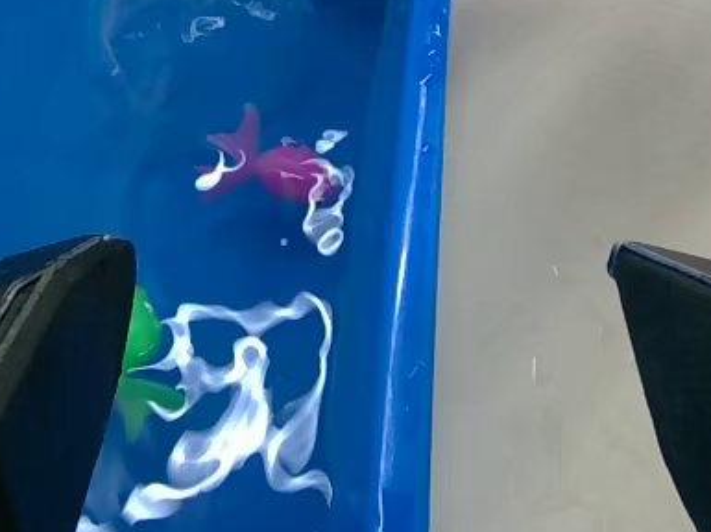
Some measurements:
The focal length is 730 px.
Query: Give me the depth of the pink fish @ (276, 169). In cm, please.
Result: 18.3
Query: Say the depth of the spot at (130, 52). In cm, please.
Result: 19.8
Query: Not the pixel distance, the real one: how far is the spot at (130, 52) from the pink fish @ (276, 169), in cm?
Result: 5.7
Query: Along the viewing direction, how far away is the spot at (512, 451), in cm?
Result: 16.8
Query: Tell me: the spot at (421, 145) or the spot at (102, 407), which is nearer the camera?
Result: spot at (102, 407)
